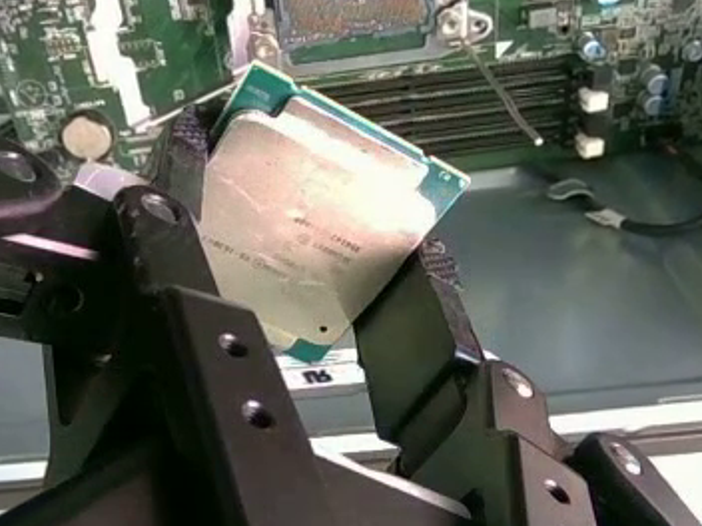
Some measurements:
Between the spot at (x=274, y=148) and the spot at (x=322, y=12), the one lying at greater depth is the spot at (x=322, y=12).
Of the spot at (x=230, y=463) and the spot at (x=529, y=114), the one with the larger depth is the spot at (x=529, y=114).
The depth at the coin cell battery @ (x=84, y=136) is 31.3 centimeters.
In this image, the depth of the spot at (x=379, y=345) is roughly 15.4 centimeters.
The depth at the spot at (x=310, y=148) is 14.0 centimeters.
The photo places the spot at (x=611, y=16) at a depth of 31.2 centimeters.
